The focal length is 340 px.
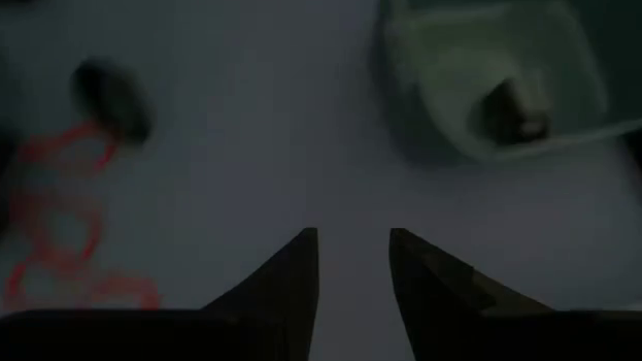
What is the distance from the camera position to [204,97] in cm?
22.9

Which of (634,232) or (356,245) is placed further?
(634,232)

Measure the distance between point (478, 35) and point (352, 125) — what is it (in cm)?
12.8

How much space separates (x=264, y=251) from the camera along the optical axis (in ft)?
0.698

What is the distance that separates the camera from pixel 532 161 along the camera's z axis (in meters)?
0.247

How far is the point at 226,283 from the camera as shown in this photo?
0.206 metres

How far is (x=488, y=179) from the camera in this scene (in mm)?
240

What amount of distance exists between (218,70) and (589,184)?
0.287m

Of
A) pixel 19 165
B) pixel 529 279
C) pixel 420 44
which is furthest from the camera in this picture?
pixel 420 44

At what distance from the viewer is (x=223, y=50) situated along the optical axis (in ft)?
0.779

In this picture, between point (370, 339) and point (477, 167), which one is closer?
point (370, 339)

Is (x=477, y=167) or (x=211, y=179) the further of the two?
(x=477, y=167)

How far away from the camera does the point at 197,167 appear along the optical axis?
219 mm

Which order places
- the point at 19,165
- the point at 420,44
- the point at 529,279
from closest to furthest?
the point at 19,165 → the point at 529,279 → the point at 420,44

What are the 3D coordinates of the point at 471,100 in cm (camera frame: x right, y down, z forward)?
(11.3, -6.0, 24.9)

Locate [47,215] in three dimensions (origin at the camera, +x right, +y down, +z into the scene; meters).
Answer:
(-0.166, 0.021, 0.203)

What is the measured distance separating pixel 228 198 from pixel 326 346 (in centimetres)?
11.1

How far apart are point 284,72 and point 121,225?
0.147m

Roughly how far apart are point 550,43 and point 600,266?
0.577 ft

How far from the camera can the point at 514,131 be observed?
9.30 inches

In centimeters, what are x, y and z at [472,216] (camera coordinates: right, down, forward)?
(10.7, 2.5, 23.3)

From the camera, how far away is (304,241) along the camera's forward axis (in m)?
0.092

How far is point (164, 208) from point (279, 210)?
7.2 centimetres
